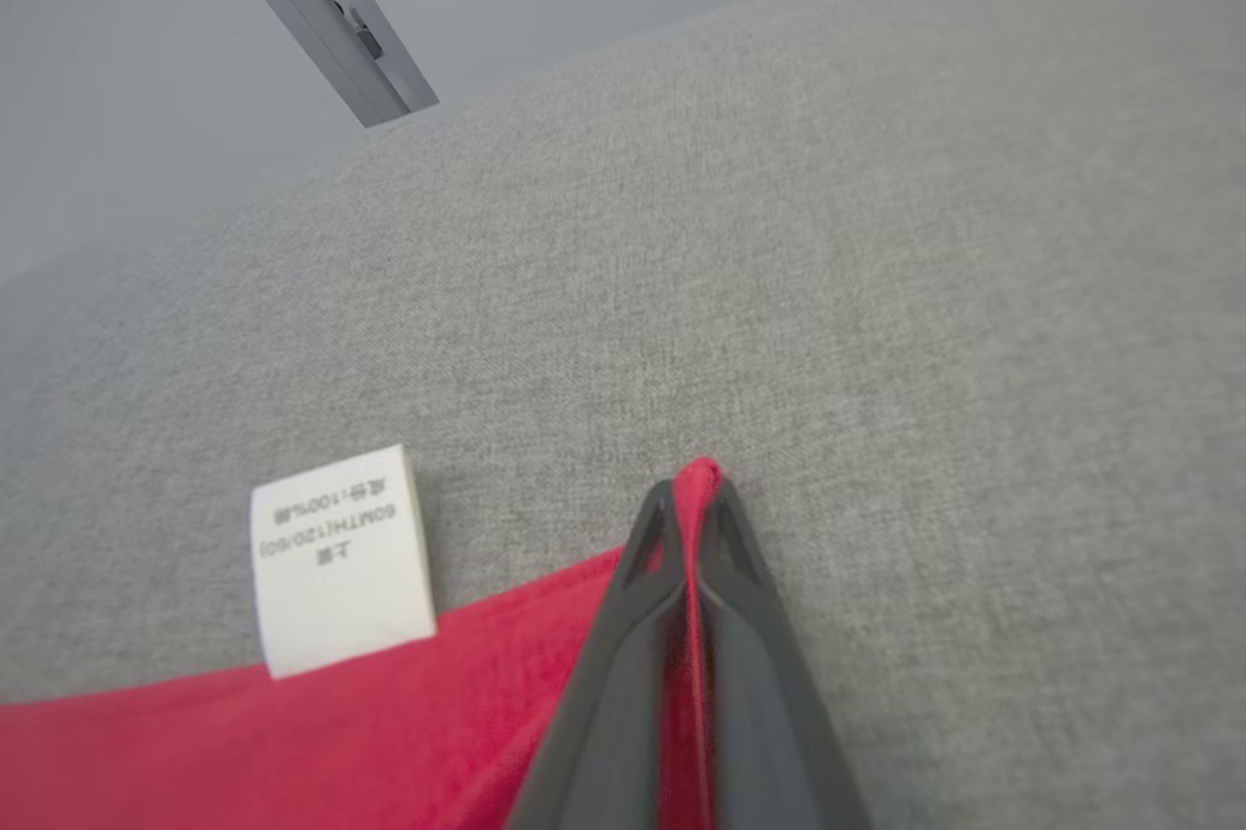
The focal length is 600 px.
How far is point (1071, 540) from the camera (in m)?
0.08
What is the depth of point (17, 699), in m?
0.10
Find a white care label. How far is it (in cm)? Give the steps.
Location: (338, 539)
Edge pixels: (314, 470), (360, 654)
Span in the image = √((360 − 314)² + (654 − 470)²) = 190 px
True span ≈ 3.1 cm
Depth = focal length × true span ÷ span in the image = 600 × 3.1 ÷ 190 = 9.8 cm
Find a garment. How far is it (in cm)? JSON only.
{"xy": [386, 741], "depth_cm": 8.4}
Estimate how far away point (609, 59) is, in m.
0.20
